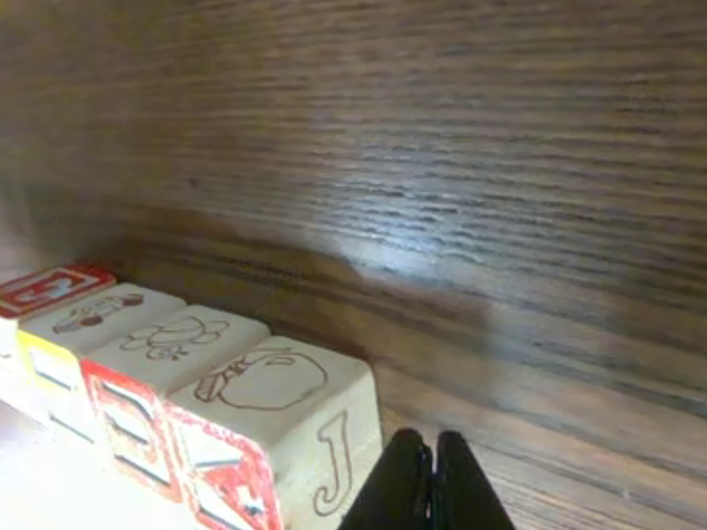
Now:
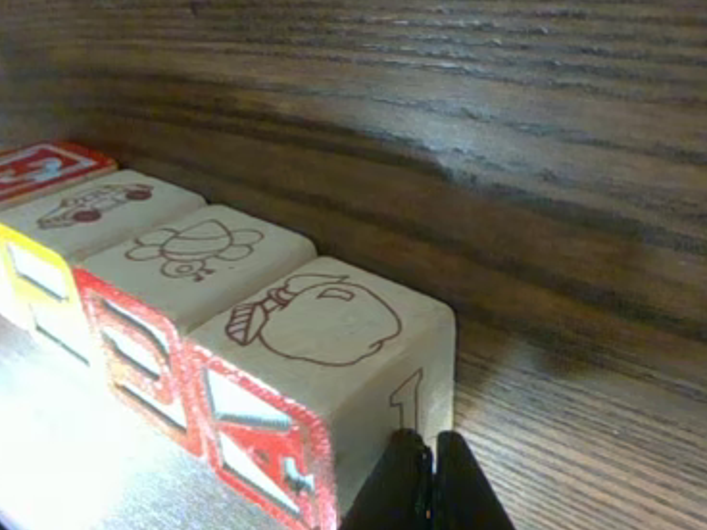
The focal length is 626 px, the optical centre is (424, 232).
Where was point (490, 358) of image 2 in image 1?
[404, 401]
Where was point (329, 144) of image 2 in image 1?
[278, 255]
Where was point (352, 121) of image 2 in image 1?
[292, 238]
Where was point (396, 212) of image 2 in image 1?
[327, 301]
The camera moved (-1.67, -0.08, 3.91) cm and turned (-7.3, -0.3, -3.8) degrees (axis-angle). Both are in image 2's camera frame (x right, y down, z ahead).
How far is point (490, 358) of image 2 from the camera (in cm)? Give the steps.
In image 1: (404, 401)
Lens distortion: small
With the camera's turn undone = (404, 401) rotated by (7.3, 0.3, 3.8) degrees = (399, 316)
Parallax in x = 399 - 490 = -91 px
Pixels from centre = 399 - 424 = -25 px
Depth = (focal length · move right - pixels from centre · move ahead) / parallax = (626 · (-1.67) - (-25) · 3.91) / (-91) = (-1045.42 - (-97.75)) / (-91) = -947.67 / (-91) = 10.4 cm
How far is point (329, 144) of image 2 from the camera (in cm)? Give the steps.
In image 1: (278, 255)
Lens distortion: small
With the camera's turn undone = (278, 255) rotated by (7.3, 0.3, 3.8) degrees = (282, 165)
Parallax in x = 282 - 329 = -47 px
Pixels from centre = 282 - 424 = -142 px
Depth = (focal length · move right - pixels from centre · move ahead) / parallax = (626 · (-1.67) - (-142) · 3.91) / (-47) = (-1045.42 - (-555.22)) / (-47) = -490.2 / (-47) = 10.4 cm
